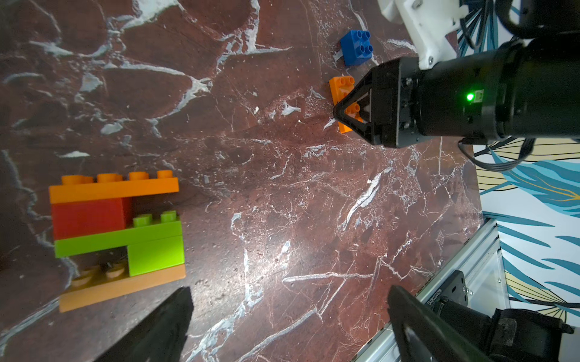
* **Wrist-cam up/down from the gripper's centerline toward the orange brick at (79,187):** Up.
* **the small blue brick at (357,48) from fingertips, gripper axes:** Right by 8.6 cm, then up by 11.2 cm, then forward by 23.3 cm.
* **tool tip to the orange brick at (79,187) along axis:** 4.3 cm.
* **lateral correction for the orange brick at (79,187):** Left by 12.3 cm.
